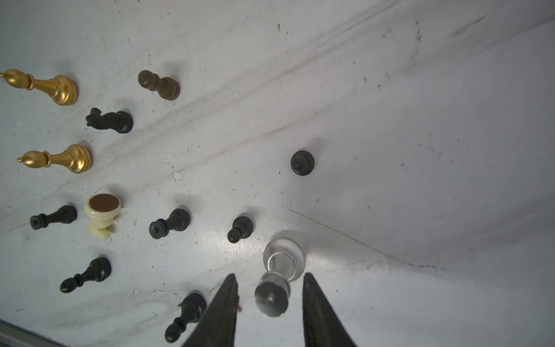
- Is the lone black pawn at column 302, row 161 thinner than 30 mm in width? (yes/no)
- yes
- Would the black knight have to shift to the right or to the left to be centred horizontally in the shot?
- right
- In comparison with the lone black pawn at column 302, row 161, is the black knight positioned left or right in the photo?
- left
- vertically in the picture, does the brown pawn at column 159, row 84 go down or up to reach the lone black pawn at column 302, row 161?
- down
- Could you check if the lone black pawn at column 302, row 161 is to the left or right of the brown pawn at column 159, row 84 in this image?
- right
